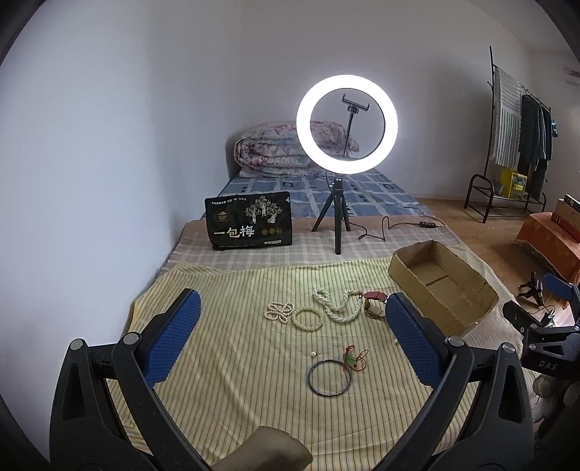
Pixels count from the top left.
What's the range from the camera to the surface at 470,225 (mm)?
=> Approximately 1400 mm
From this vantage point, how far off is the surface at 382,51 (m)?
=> Approximately 1.268 m
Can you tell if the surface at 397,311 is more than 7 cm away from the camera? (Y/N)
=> Y
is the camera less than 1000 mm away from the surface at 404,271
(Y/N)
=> Y
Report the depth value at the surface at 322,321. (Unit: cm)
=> Approximately 39.2 cm
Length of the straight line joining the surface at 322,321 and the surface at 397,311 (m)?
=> Approximately 0.330 m
